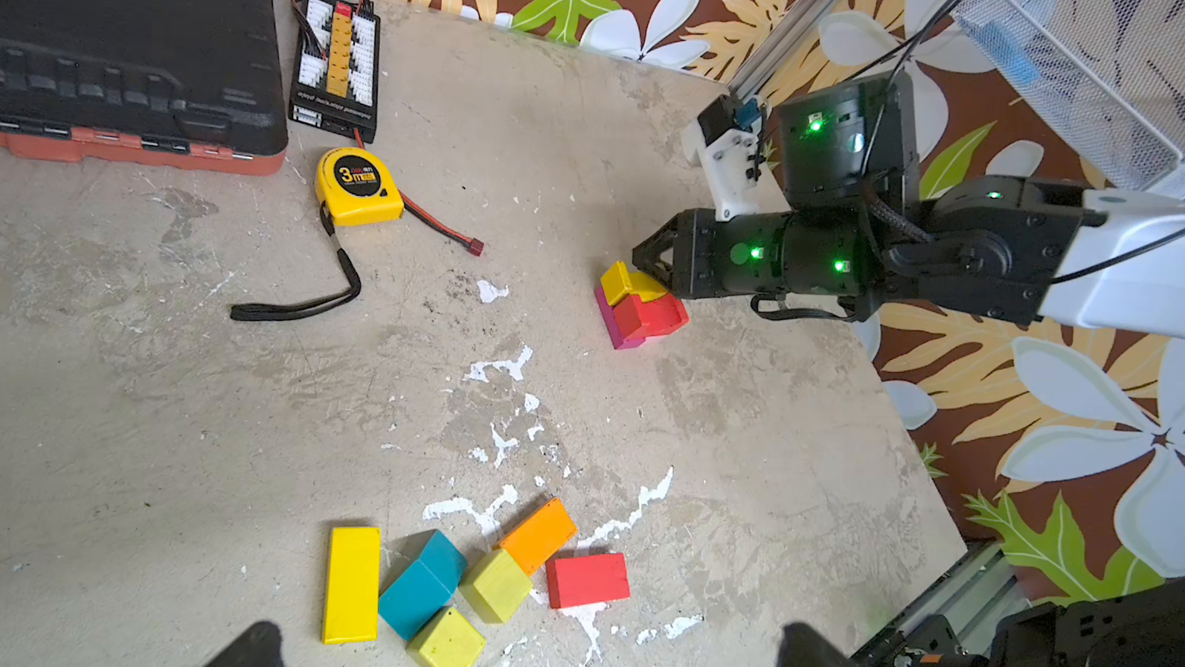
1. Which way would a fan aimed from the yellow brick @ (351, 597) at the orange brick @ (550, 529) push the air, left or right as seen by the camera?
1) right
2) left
1
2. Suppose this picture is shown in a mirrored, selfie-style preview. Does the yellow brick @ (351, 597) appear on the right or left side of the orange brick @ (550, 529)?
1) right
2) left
1
